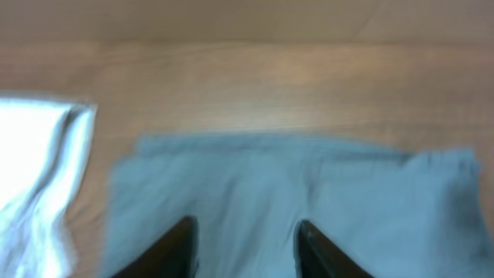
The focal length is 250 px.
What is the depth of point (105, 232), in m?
0.315
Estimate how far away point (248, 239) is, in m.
0.335
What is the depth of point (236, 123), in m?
0.380
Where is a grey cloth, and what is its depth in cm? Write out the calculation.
Pixel: (388, 200)
Opposite edges: (109, 206), (478, 206)
Apparent span = 478 - 109 = 369 px
True span ≈ 55.0 cm
Depth = focal length · true span / apparent span = 250 · 55.0 / 369 = 37.3 cm
